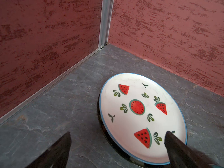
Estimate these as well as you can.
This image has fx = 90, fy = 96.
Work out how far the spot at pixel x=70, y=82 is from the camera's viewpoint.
270 mm
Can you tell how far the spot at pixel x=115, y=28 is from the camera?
446 mm
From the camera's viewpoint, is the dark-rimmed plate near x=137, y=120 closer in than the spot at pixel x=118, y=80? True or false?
true
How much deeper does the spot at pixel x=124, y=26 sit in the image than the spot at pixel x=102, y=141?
232 mm
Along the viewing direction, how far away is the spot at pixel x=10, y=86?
220 mm
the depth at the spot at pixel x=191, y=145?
219 mm
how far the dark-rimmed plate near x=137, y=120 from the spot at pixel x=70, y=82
197 mm
